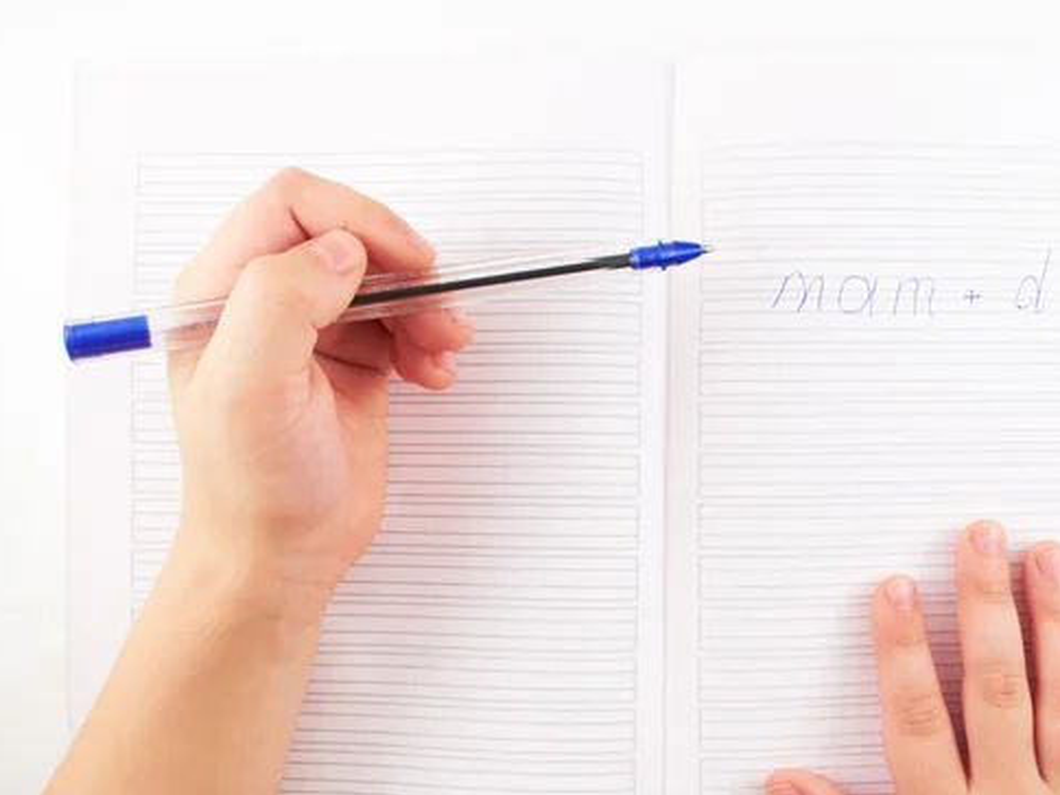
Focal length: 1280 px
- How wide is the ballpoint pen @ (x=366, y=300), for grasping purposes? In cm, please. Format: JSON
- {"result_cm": 1}
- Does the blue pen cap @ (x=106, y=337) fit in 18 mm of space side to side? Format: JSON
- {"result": true}
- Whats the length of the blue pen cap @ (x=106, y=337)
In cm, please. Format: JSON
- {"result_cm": 2}
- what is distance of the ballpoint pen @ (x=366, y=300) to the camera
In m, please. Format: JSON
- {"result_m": 0.29}
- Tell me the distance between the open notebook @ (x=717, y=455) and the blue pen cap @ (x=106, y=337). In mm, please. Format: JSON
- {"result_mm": 145}
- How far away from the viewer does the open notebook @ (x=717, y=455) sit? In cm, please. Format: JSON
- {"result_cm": 32}
